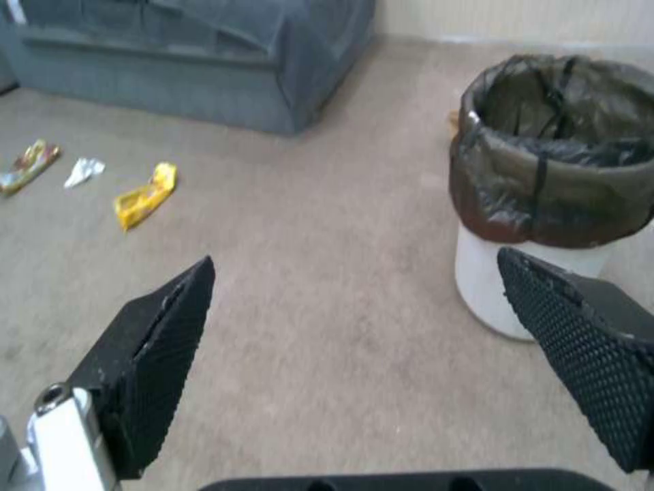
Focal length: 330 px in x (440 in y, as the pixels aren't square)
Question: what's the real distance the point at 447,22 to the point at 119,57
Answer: 1.29 metres

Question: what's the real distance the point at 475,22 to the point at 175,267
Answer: 1.38 metres

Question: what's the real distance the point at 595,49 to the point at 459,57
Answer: 0.51 metres

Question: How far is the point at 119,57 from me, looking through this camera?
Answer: 1.17 metres

